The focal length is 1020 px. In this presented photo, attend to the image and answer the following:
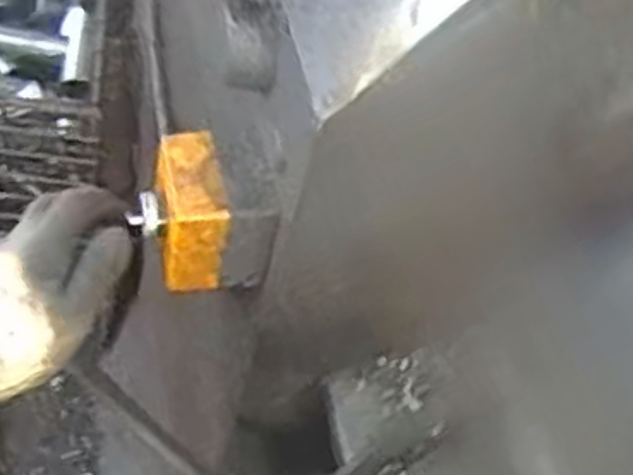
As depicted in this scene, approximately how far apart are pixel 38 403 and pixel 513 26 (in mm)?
1144

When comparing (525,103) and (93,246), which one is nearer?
(525,103)

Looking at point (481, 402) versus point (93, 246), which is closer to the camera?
point (93, 246)

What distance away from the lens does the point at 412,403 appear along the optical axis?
74.2 centimetres

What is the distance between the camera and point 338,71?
0.511 meters

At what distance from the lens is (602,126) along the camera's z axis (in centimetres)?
54.3

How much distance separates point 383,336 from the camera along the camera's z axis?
0.734m

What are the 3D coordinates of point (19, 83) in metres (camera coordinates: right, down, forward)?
(-0.397, -0.207, 1.329)

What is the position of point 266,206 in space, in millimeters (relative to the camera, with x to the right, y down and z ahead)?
(-30, -19, 611)

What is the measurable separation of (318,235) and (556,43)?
7.32 inches

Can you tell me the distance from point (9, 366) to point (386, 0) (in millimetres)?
296

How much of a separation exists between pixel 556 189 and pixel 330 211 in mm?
129

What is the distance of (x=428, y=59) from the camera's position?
1.616ft

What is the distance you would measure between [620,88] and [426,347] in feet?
0.911

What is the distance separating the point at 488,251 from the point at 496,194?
0.061m

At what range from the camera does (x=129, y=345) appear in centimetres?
150.5

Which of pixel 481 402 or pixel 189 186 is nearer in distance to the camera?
pixel 189 186

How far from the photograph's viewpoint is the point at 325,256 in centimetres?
63.5

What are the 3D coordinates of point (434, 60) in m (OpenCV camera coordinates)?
(0.056, -0.084, 0.494)

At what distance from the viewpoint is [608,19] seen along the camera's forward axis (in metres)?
0.493

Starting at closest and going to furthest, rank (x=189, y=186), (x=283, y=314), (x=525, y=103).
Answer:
(x=525, y=103) < (x=189, y=186) < (x=283, y=314)

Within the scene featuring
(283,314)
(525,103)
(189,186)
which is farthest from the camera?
(283,314)

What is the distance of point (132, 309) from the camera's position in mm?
1493
